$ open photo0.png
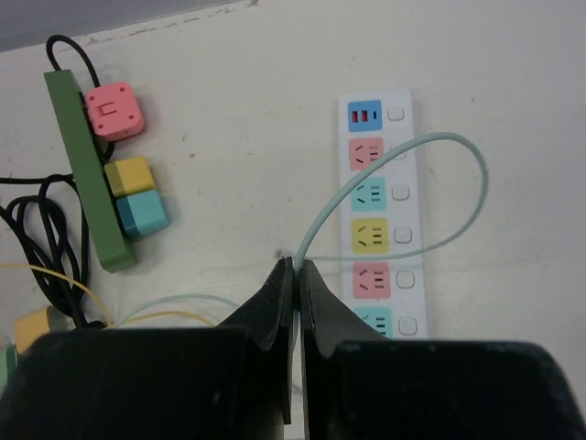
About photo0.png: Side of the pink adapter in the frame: left.
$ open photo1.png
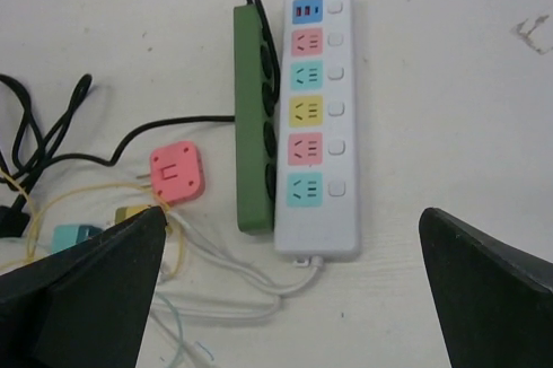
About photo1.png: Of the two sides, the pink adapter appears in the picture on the left.
